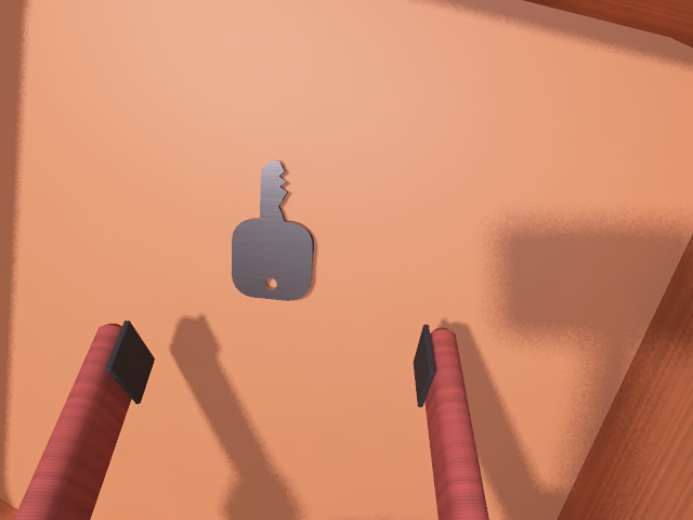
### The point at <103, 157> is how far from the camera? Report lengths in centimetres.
13.6 cm

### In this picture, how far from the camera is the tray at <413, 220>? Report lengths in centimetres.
13.3 cm

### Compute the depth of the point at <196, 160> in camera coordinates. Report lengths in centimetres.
13.4 cm

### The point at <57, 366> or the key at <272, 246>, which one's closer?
The key at <272, 246>

